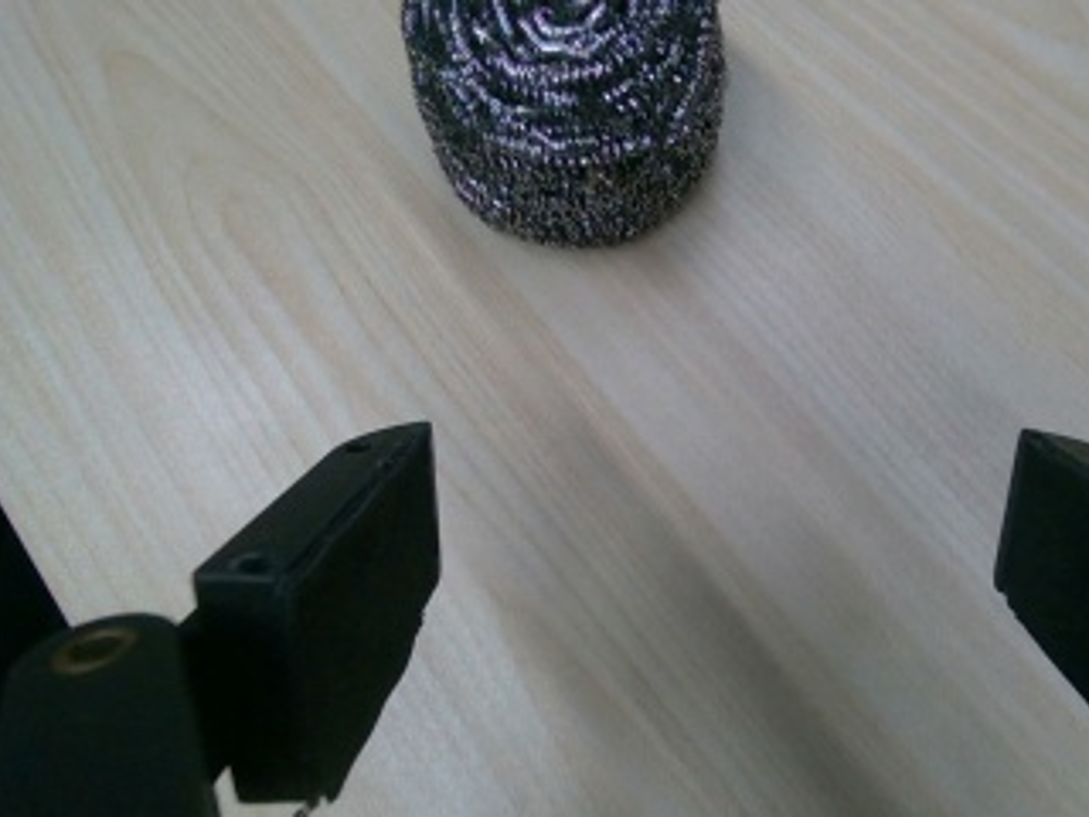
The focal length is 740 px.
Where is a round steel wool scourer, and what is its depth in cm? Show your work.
Position in the image: (570, 86)
Edges: (427, 122), (719, 122)
Span in pixels = 719 - 427 = 292 px
Real span ≈ 5.2 cm
Depth = focal length × real span / span in pixels = 740 × 5.2 / 292 = 13.2 cm
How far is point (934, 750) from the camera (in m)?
0.127
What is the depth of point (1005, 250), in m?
0.148
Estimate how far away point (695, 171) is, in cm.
14.2
